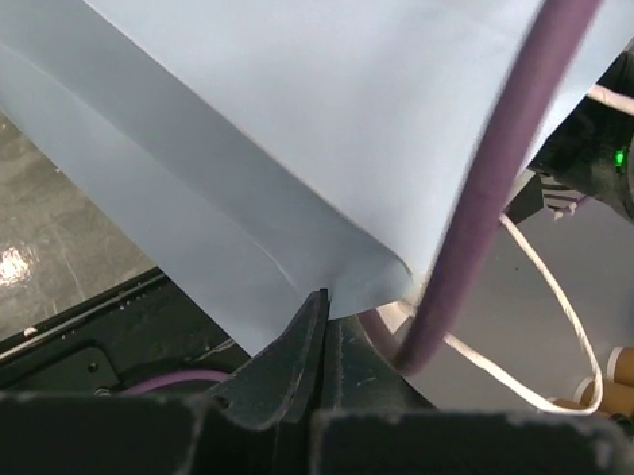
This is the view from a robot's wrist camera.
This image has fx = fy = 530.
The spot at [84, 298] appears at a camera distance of 14 in.
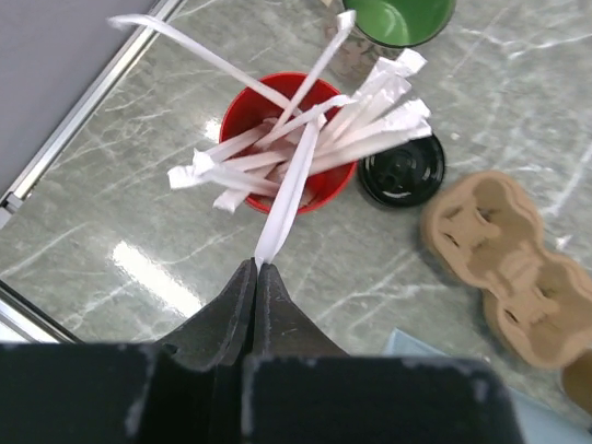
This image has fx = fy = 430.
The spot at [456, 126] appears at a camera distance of 19 in.
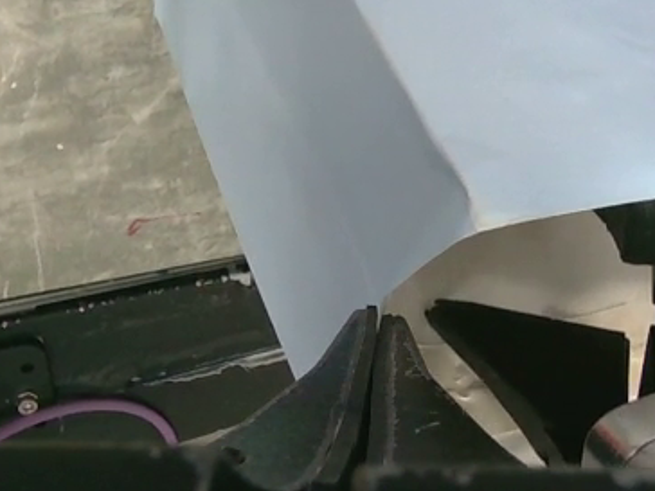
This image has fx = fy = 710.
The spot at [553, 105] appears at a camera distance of 6 in.
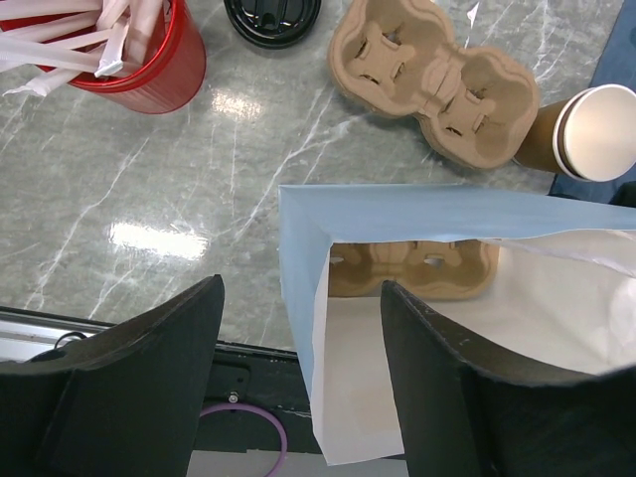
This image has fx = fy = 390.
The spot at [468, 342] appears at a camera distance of 3 in.
